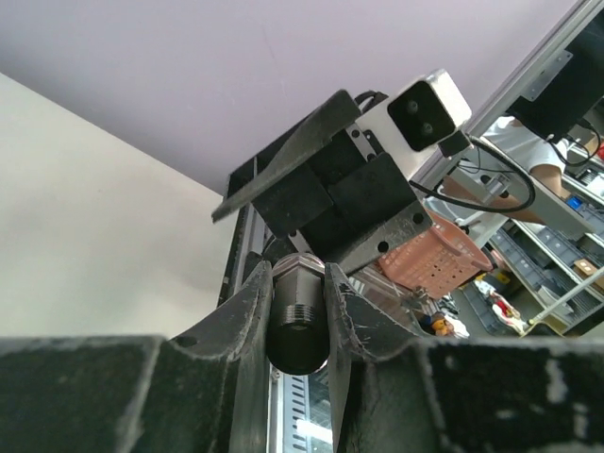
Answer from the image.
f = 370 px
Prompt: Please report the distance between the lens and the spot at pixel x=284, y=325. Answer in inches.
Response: The depth is 4in.

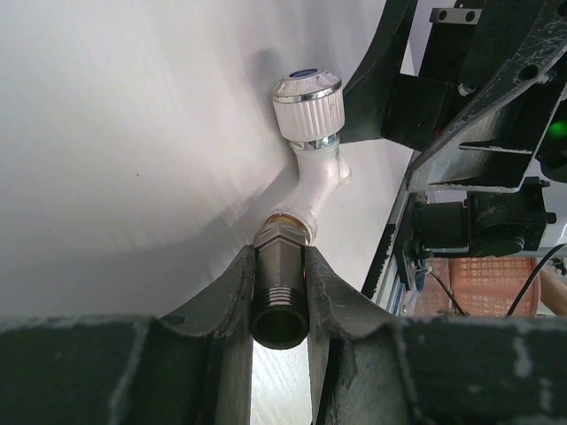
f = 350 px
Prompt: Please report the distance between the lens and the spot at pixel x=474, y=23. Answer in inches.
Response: The depth is 9in.

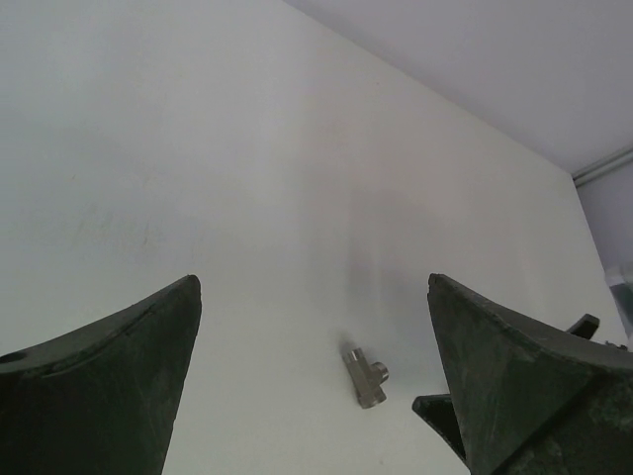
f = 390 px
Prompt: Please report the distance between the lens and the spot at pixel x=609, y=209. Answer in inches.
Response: The depth is 34in.

